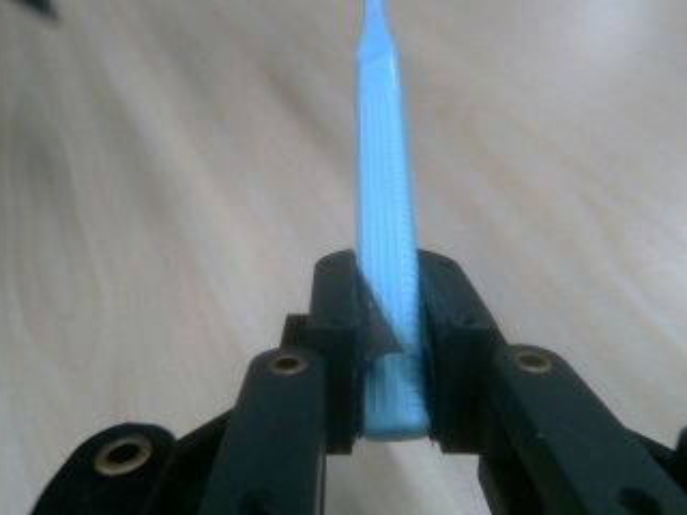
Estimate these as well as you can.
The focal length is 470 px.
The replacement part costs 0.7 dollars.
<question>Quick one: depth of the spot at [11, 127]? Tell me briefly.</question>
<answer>I'd say 226 millimeters.</answer>
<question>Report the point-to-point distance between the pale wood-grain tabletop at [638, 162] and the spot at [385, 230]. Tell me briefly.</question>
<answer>176 millimeters</answer>
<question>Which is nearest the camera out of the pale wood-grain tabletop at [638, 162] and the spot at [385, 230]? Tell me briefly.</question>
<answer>Closer: the spot at [385, 230]</answer>
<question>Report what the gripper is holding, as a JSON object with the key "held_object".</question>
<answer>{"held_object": "light-blue ridged plastic handle"}</answer>
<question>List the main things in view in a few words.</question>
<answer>Black gripper, blue plastic handle, wood-grain surface</answer>
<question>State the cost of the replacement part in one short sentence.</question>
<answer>The replacement part costs 0.7 dollars.</answer>
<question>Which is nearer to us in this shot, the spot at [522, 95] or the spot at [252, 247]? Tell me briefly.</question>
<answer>Pretty sure it's the spot at [252, 247].</answer>
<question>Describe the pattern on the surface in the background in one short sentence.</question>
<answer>The surface has a pale wood-grain pattern.</answer>
